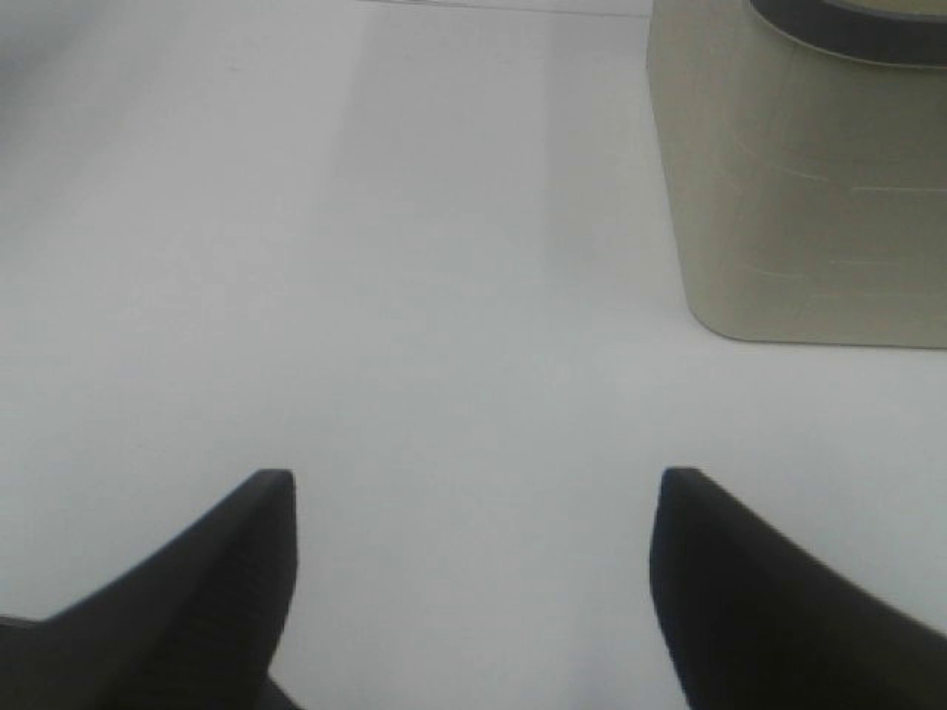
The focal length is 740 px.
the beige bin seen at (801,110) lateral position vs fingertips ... 14.0 centimetres to the right
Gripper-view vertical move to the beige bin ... Up
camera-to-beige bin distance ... 31.0 centimetres
